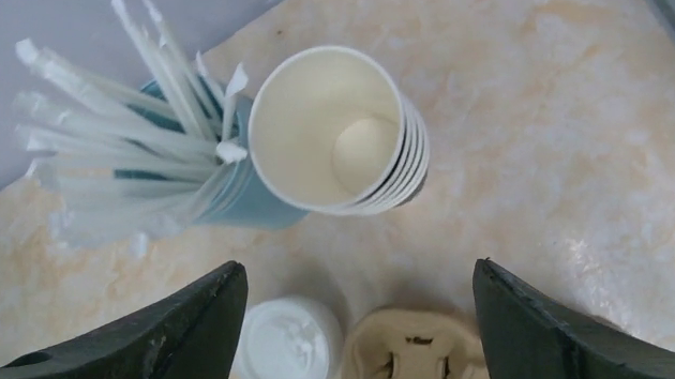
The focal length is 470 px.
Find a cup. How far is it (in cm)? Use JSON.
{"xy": [339, 138], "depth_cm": 35.8}
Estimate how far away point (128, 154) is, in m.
0.312
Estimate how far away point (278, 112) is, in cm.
28.1
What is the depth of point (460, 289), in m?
0.415
